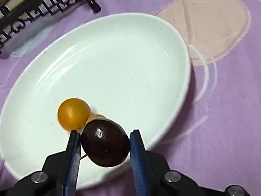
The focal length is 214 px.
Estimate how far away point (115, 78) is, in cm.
26.6
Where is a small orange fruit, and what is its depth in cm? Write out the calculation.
Location: (73, 112)
Endpoints: (63, 128), (83, 100)
Span in the image = sqrt((83 - 63)^2 + (128 - 100)^2) = 34 px
True span ≈ 3.6 cm
Distance = focal length * true span / span in the image = 214 * 3.6 / 34 = 22.7 cm
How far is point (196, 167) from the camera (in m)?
0.153
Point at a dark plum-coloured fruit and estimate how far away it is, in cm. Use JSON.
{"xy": [105, 143], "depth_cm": 11.5}
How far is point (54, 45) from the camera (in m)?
0.344
